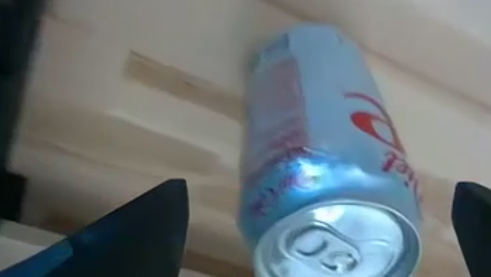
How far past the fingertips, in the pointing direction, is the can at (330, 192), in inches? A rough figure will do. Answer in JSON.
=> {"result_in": 1}
